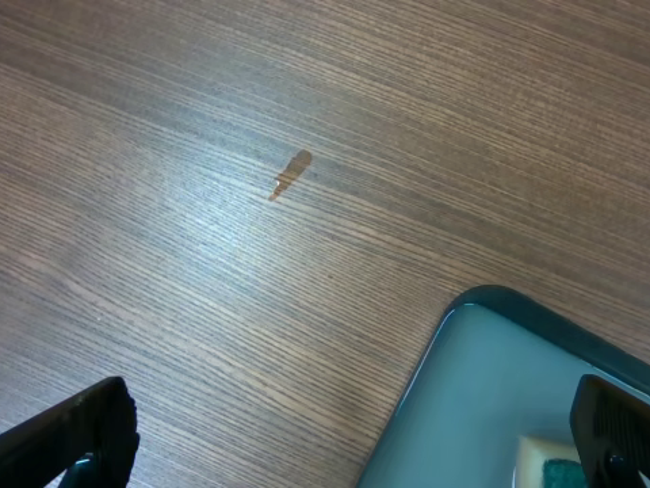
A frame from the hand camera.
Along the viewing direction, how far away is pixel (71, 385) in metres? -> 0.250 metres
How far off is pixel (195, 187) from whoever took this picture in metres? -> 0.261 metres
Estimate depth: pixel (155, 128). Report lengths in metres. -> 0.267 metres
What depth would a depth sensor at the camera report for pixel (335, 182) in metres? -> 0.256 metres
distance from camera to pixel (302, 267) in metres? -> 0.250 metres
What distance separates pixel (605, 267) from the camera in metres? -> 0.238 metres
